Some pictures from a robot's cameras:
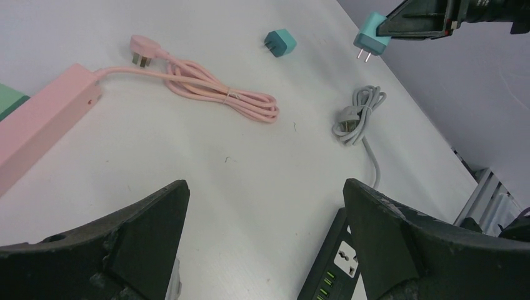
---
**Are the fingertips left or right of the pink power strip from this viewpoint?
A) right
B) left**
A) right

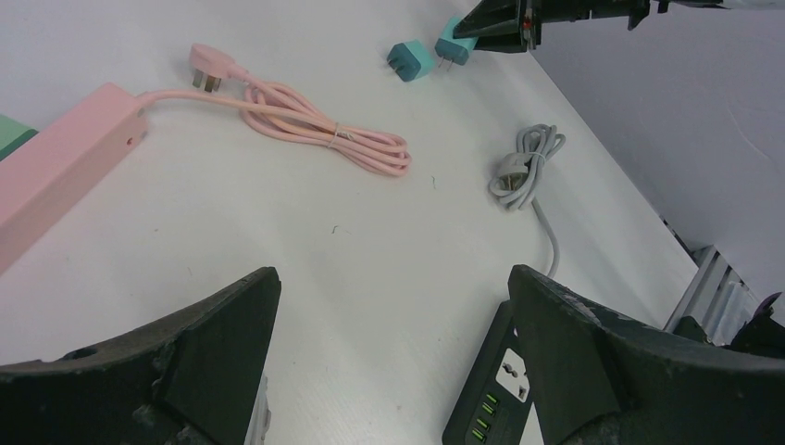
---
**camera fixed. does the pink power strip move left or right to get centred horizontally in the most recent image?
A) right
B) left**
A) right

